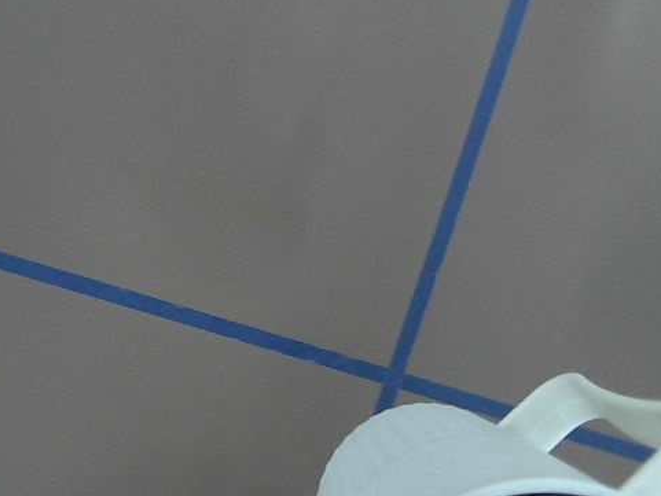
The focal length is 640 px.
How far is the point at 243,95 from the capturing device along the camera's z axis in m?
0.362

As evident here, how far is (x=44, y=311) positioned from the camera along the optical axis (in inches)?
14.00

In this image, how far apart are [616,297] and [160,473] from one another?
0.286m

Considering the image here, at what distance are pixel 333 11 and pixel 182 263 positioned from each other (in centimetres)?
16.5

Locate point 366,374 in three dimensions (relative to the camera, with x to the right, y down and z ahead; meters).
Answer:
(0.021, 0.074, 0.373)

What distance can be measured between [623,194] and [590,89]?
63 millimetres

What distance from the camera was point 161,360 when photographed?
36.2 cm

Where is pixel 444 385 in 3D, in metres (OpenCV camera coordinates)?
(0.067, 0.081, 0.377)

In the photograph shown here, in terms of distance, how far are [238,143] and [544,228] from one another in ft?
0.600

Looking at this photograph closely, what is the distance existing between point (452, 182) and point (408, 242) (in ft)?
0.139

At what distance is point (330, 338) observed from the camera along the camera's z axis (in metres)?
0.370

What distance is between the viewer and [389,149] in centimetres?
37.0

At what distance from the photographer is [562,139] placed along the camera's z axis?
1.239ft

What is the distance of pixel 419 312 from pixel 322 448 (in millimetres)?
98

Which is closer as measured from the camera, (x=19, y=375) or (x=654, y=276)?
(x=19, y=375)

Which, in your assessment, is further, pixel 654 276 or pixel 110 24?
pixel 654 276

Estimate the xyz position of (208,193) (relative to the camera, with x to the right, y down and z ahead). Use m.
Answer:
(-0.070, -0.031, 0.362)

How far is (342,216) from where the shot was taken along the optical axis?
36.9cm

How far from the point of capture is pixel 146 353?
36.1 centimetres

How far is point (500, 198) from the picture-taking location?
0.376 meters
